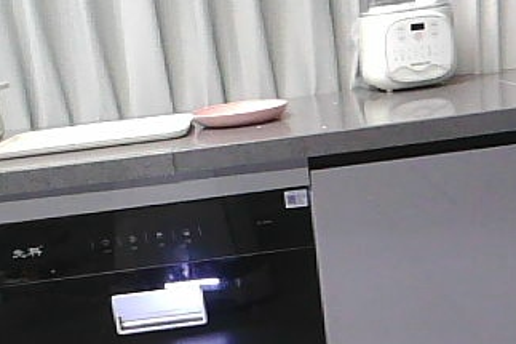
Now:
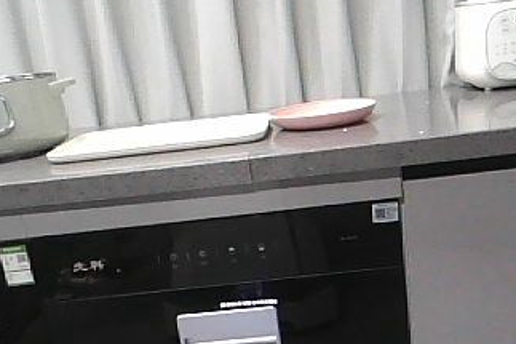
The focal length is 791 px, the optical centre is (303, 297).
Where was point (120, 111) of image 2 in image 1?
[52, 113]
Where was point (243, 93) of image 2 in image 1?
[168, 96]
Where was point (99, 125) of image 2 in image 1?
[33, 126]
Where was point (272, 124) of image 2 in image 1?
[194, 122]
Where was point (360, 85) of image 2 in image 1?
[276, 88]
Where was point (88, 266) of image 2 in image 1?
[27, 253]
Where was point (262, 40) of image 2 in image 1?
[185, 48]
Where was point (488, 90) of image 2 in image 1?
[389, 91]
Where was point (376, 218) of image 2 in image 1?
[288, 204]
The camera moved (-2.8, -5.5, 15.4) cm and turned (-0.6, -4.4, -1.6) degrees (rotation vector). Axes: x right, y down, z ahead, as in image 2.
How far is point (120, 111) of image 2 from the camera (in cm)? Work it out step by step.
Same point in image 1: (52, 113)
Lens distortion: small
With the camera's turn undone = (52, 113) rotated by (0.6, 4.4, 1.6) degrees = (122, 102)
Shift in y = 102 - 111 = -9 px, too small to triangulate
Depth ≈ 179.7 cm
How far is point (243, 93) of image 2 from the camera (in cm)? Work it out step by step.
Same point in image 1: (168, 96)
Lens distortion: small
With the camera's turn undone = (168, 96) rotated by (0.6, 4.4, 1.6) degrees = (235, 86)
Shift in x = 235 - 243 = -8 px, too small to triangulate
Depth ≈ 178.2 cm
